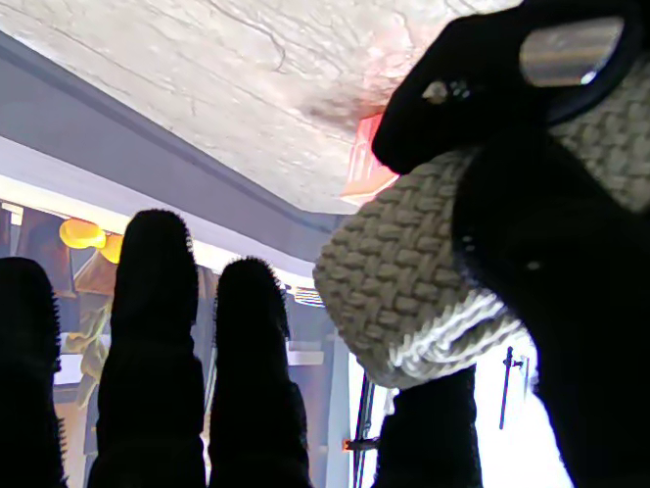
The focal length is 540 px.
How far apart are point 344,474 and point 603,27 in real space, point to point?
=> 114.2cm
I need to know which is nearer the camera, point 159,108 or point 603,27.
=> point 603,27
What's the length of the vector from point 159,108 to point 97,8?
=> 18.0cm
What is the depth value of point 79,117?
=> 47.9cm
Please give distance of point 258,79 from point 228,73.
=> 2.5cm
camera to point 97,8 longer than camera to point 228,73?
=> nope
